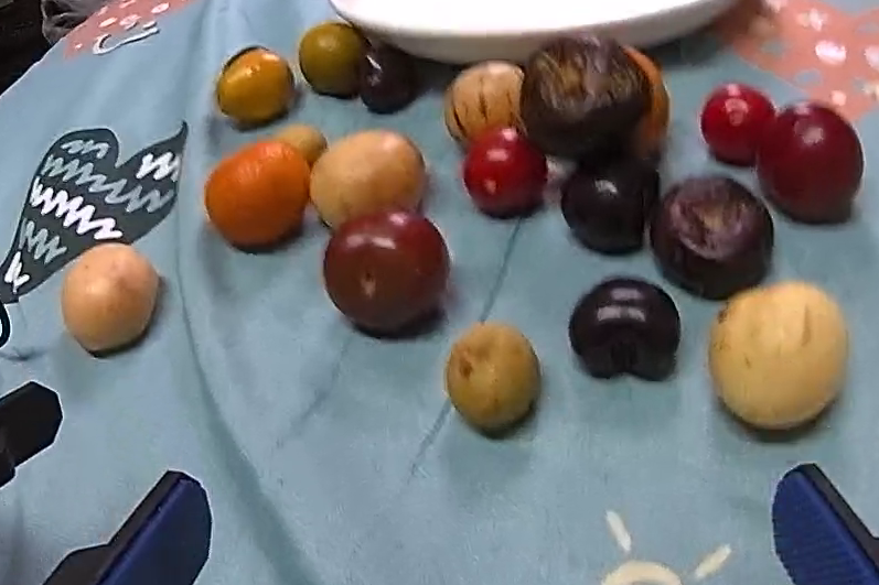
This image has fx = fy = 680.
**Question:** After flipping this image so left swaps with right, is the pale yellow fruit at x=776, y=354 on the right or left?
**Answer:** left

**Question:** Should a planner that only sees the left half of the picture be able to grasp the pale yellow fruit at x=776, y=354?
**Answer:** no

